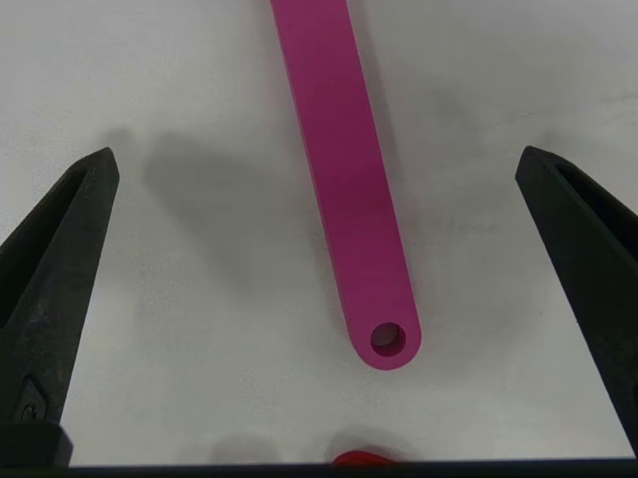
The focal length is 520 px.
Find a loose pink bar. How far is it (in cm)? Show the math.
Position in the image: (336, 134)
Edge pixels: (303, 139), (374, 123)
Size in the image = sqrt((374 - 303)^2 + (139 - 123)^2) = 73 px
Real size ≈ 1.8 cm
Distance from the camera = focal length * real size / size in the image = 520 * 1.8 / 73 = 12.8 cm
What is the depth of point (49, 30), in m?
0.135
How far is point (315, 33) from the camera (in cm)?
12.7
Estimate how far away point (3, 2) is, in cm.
13.5
